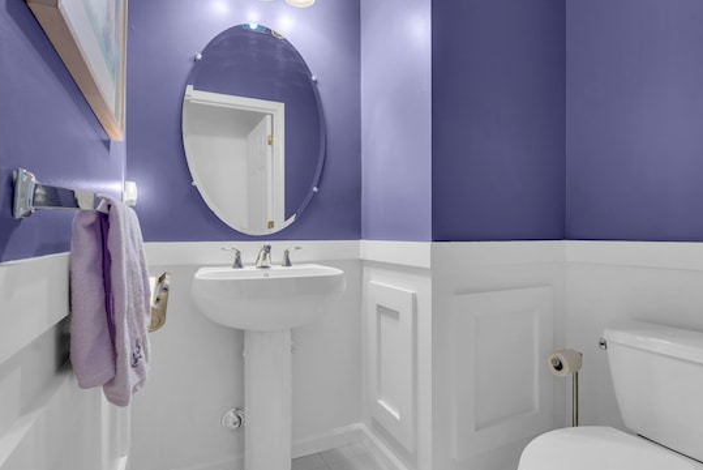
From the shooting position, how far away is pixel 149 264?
1487 millimetres

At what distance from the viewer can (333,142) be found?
1858 millimetres

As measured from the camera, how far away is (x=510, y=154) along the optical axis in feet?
5.15

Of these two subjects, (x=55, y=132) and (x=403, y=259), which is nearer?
(x=55, y=132)

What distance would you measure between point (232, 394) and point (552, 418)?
4.56ft

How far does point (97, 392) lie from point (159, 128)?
3.54 ft

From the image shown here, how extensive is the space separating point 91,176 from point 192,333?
94cm

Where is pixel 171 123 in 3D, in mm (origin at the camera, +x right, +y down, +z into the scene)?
(-745, -460, 1571)

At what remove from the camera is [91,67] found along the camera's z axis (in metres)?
0.67

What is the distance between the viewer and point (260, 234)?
170 cm

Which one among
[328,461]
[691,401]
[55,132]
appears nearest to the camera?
[55,132]

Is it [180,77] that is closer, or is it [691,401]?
[691,401]

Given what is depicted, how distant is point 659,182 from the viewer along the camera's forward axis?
1.39m

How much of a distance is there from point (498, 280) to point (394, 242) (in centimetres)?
45

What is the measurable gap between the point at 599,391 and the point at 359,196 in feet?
4.38

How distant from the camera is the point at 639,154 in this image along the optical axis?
4.74 ft

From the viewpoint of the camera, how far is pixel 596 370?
156 cm

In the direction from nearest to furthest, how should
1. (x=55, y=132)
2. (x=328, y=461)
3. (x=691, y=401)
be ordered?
1. (x=55, y=132)
2. (x=691, y=401)
3. (x=328, y=461)

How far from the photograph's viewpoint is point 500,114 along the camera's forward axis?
5.07 ft

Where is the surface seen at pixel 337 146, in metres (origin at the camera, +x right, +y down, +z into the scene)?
(-0.07, -0.43, 1.87)

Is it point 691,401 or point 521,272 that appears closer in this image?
point 691,401

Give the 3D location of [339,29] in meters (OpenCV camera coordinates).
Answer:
(-0.06, -1.02, 1.87)

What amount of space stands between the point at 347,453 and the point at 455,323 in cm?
89
